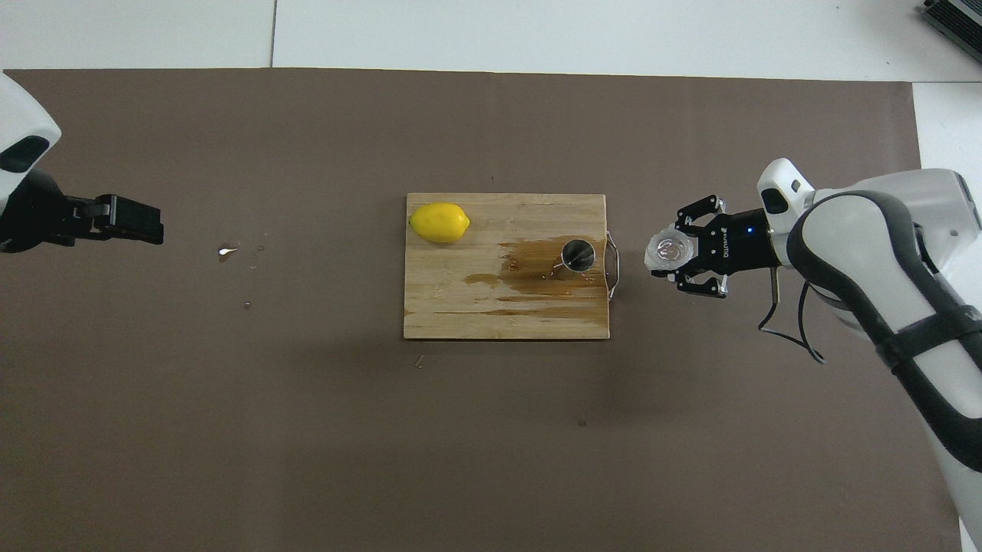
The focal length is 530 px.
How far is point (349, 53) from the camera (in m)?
0.93
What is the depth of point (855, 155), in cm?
91.8
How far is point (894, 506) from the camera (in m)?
0.84
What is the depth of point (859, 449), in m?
0.85
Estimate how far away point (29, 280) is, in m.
0.88
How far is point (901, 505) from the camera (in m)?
0.84
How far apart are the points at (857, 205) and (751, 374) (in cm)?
46.6
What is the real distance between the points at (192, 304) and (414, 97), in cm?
51.0
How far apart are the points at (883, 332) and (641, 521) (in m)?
0.54
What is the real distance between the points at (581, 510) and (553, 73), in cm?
74.1
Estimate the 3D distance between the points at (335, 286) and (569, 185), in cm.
43.2
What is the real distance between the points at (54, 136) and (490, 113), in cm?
66.1
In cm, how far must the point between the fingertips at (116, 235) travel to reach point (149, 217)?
10.2
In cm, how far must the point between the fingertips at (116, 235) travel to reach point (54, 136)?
20.0
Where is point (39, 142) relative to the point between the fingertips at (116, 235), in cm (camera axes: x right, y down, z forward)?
7.5, -5.1, -18.0
